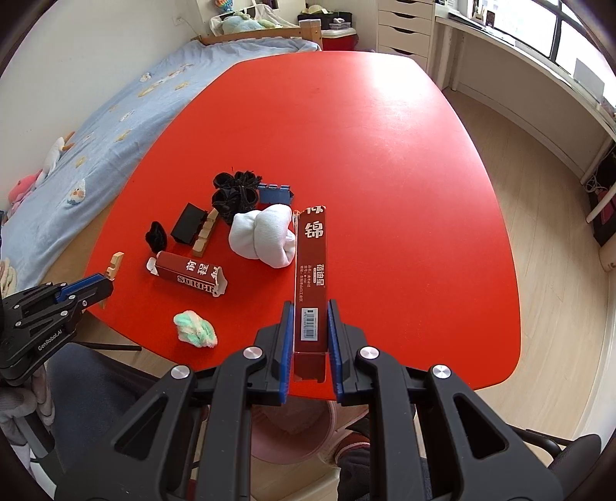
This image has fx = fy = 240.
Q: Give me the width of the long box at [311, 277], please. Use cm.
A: 1.6
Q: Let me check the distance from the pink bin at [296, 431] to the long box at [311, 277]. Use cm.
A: 54.9
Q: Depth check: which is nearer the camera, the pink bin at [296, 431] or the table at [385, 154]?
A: table
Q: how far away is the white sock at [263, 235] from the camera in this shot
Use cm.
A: 17.0
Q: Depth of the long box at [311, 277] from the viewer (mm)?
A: 120
